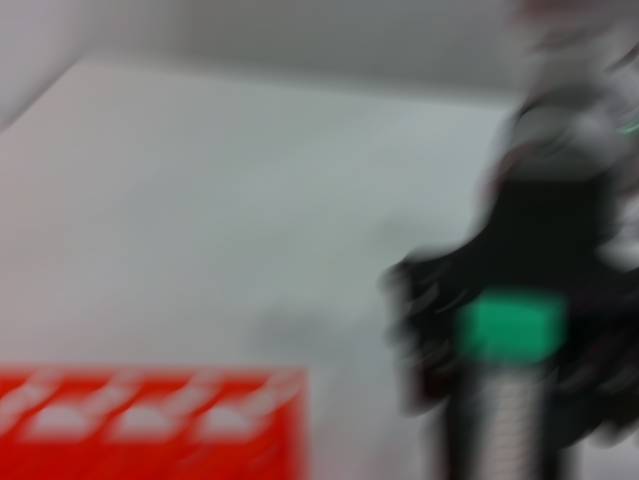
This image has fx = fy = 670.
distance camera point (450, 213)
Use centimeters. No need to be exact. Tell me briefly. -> Close to 56 cm.
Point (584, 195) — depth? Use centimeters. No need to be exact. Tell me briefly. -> Maybe 26 cm.
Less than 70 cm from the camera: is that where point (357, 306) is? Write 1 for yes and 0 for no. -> 1
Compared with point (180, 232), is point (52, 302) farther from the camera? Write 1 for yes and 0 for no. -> 0
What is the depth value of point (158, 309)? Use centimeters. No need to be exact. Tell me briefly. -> Roughly 43 cm.
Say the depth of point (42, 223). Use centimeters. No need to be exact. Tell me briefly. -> Point (42, 223) sits about 49 cm away.
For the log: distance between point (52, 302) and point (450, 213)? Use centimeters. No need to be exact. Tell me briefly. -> Straight line: 31 cm.
